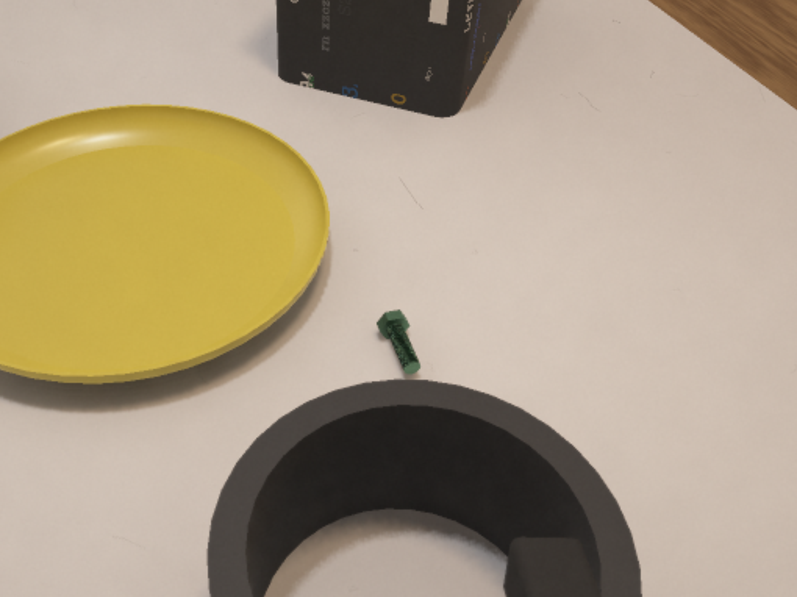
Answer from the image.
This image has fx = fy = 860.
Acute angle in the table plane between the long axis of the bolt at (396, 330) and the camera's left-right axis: 72°
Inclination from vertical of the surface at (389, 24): 0°
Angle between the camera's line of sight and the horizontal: 44°
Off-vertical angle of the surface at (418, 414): 0°
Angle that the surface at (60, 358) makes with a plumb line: 88°
